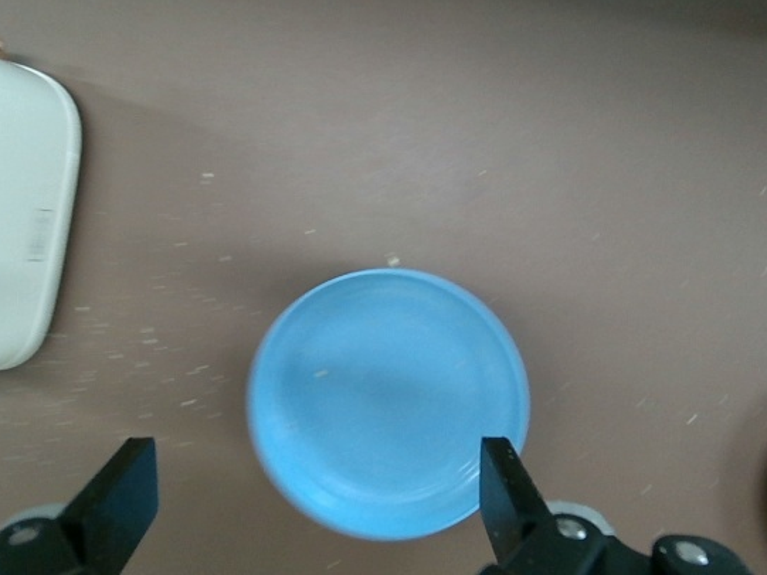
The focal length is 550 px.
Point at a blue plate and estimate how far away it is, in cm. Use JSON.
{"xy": [383, 377], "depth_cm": 41.4}
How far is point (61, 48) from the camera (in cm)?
42.0
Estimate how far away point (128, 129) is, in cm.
42.1
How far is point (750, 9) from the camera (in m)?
0.392
